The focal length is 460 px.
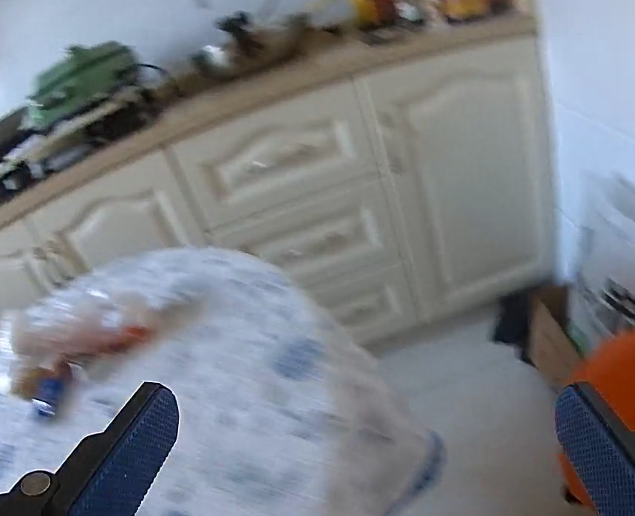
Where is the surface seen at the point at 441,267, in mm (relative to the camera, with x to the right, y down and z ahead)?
(312, 24, 1124)

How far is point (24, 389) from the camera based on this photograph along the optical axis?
0.389 metres

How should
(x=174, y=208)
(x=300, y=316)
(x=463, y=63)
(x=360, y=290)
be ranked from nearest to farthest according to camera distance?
(x=300, y=316), (x=463, y=63), (x=174, y=208), (x=360, y=290)

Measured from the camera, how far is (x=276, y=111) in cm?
87.7

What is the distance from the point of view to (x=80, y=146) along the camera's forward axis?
3.640 ft

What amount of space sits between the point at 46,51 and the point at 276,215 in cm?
104.2

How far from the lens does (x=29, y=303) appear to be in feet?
3.431

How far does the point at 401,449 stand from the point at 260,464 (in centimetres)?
16.7

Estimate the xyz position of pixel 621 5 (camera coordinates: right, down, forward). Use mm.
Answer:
(481, -414, 534)

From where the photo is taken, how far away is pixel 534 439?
898 mm

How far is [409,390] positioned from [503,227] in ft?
1.608

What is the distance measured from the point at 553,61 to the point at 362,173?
49.1cm

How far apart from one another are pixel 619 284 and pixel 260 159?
732 millimetres

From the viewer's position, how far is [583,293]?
2.537ft

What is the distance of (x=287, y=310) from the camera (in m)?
0.390

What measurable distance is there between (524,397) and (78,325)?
990 millimetres

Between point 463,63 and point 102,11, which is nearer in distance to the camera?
point 463,63

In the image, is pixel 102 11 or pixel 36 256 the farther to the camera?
pixel 102 11

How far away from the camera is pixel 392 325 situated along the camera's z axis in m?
1.204

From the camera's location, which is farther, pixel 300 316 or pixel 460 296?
pixel 460 296

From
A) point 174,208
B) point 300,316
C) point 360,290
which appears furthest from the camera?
point 360,290

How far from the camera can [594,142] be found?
78.2 centimetres

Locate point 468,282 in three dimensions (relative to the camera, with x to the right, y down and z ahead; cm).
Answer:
(39.7, 6.6, 116.1)
